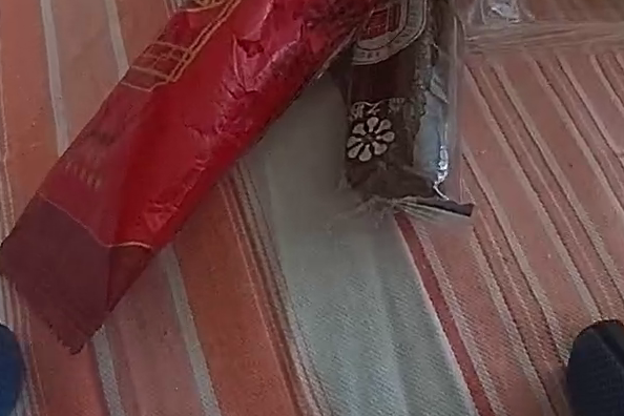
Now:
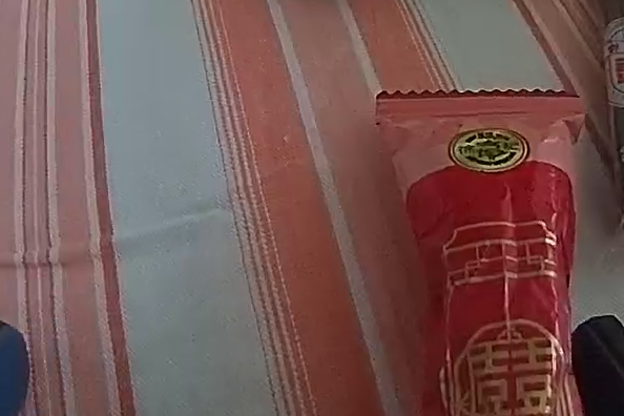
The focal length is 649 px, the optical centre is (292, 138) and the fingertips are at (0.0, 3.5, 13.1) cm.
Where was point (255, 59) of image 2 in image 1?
[20, 54]
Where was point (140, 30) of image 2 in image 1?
out of view
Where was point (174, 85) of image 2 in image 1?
out of view
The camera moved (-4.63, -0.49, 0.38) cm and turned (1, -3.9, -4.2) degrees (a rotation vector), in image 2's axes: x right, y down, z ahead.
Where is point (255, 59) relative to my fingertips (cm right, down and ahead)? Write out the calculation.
In image 1: (20, 54)
Lens distortion: too large to triangulate
Estimated depth ≈ 14.9 cm
Right of the camera = (x - centre x) * depth / focal length = (255 - 292) * 14.9 / 649 = -0.8 cm
Down from the camera = (y - centre y) * depth / focal length = (59 - 138) * 14.9 / 649 = -1.8 cm
Offset = (right, down, depth) - fingertips = (-0.8, -1.8, 14.9) - (0.0, 3.5, 13.1) = (-0.8, -5.3, 1.8) cm
Between the fingers? no
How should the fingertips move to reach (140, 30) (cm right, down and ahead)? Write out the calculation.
In image 1: out of view, so can't triangulate
Estimated depth ≈ 15.5 cm
Right of the camera = (x - centre x) * depth / focal length = (140 - 292) * 15.5 / 649 = -3.6 cm
Down from the camera = (y - centre y) * depth / focal length = (30 - 138) * 15.5 / 649 = -2.6 cm
Offset = (right, down, depth) - fingertips = (-3.6, -2.6, 15.5) - (0.0, 3.5, 13.1) = (-3.6, -6.1, 2.4) cm
Between the fingers? no
